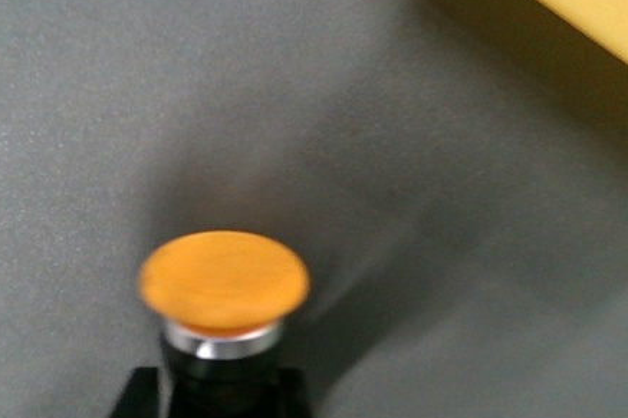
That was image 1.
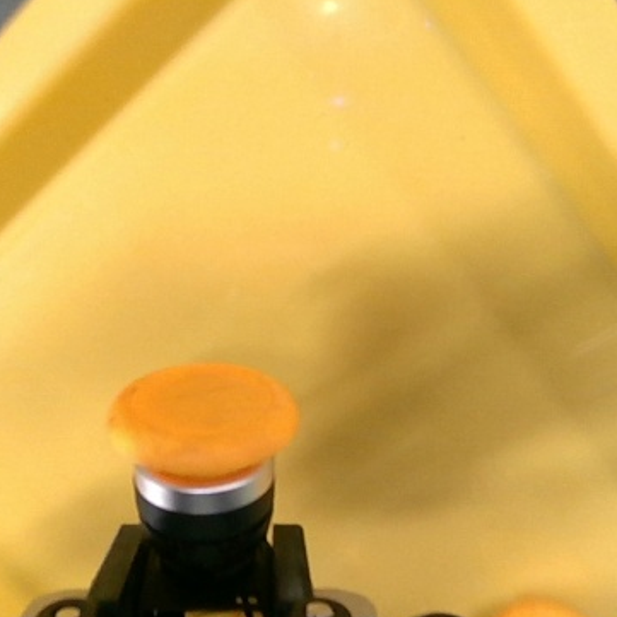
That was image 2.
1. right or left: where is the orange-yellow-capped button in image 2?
left
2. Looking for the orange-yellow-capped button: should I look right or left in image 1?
left
